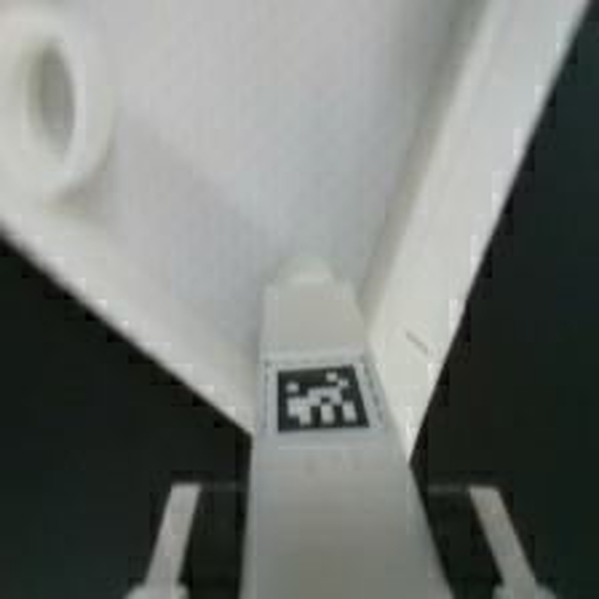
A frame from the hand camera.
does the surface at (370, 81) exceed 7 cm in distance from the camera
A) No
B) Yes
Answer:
B)
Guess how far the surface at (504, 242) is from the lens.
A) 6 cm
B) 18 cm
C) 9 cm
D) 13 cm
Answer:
B)
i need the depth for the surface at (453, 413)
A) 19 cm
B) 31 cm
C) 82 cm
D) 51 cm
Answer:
A)
